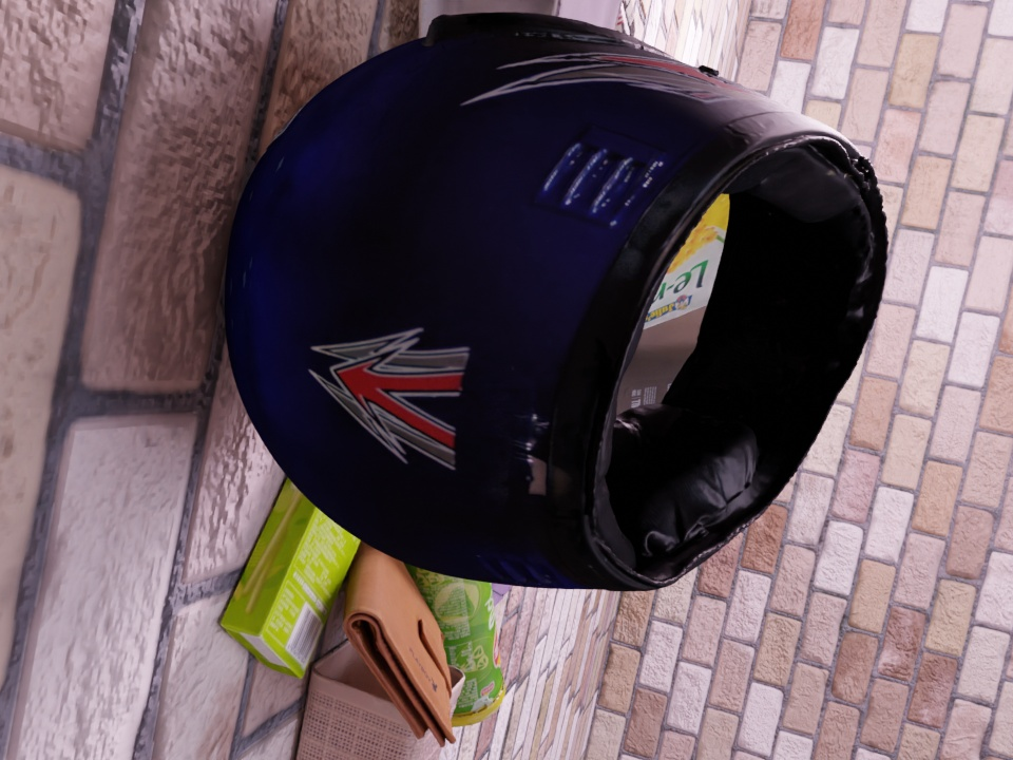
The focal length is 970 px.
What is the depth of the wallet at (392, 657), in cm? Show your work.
Endpoints: (353, 559), (454, 741)
Physical size ≈ 13.3 cm
Apparent size = √((454 − 353)² + (741 − 559)²) = 208 px
Depth = focal length × physical size ÷ apparent size = 970 × 13.3 ÷ 208 = 62.0 cm
